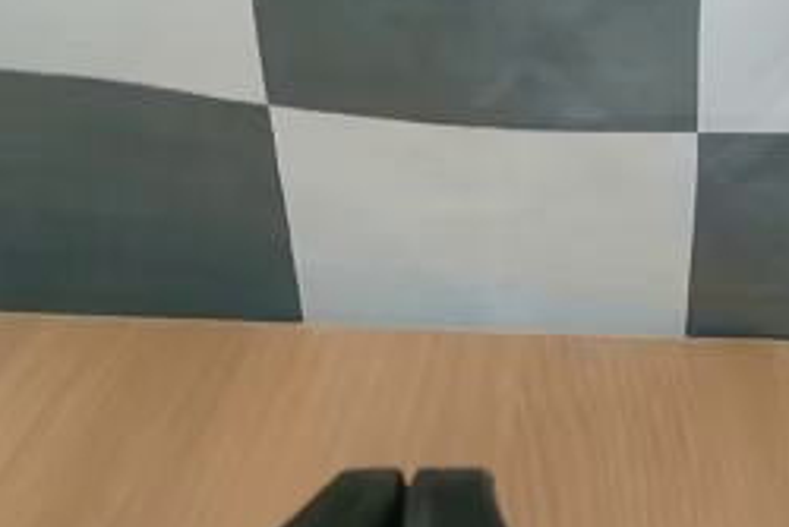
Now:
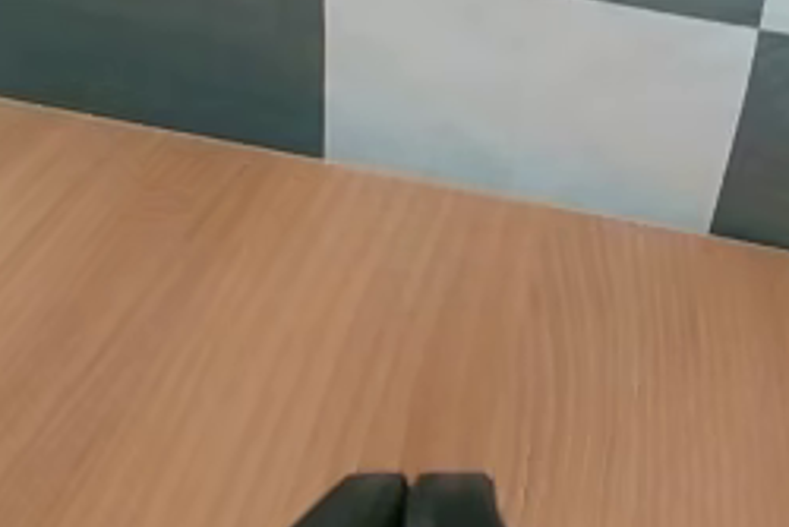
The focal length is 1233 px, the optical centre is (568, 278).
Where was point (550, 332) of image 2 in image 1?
[540, 461]
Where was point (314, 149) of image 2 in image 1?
[292, 315]
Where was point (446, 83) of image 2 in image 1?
[407, 231]
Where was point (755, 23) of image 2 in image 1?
[693, 128]
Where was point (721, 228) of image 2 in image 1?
[697, 330]
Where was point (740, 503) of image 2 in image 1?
out of view
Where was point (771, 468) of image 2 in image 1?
out of view
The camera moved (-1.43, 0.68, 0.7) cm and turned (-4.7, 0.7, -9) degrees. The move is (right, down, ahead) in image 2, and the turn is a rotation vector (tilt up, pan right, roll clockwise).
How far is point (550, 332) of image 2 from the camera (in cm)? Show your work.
In image 1: (540, 461)
Lens distortion: small
Corrected for the turn = (540, 461) rotated by (4.7, -0.7, 9) degrees = (505, 351)
Disparity in x = 505 − 550 = -45 px
Pixels from centre = 505 − 568 = -63 px
Depth = (focal length × move right − pixels from centre × move ahead) / disparity = (1233 × (-1.43) − (-63) × 0.7) / (-45) = (-1763.19 − (-44.1)) / (-45) = -1719.09 / (-45) = 38.2 cm
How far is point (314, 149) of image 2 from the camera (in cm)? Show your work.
In image 1: (292, 315)
Lens distortion: small
Corrected for the turn = (292, 315) rotated by (4.7, -0.7, 9) degrees = (281, 169)
Disparity in x = 281 − 314 = -33 px
Pixels from centre = 281 − 568 = -287 px
Depth = (focal length × move right − pixels from centre × move ahead) / disparity = (1233 × (-1.43) − (-287) × 0.7) / (-33) = (-1763.19 − (-200.9)) / (-33) = -1562.29 / (-33) = 47.3 cm
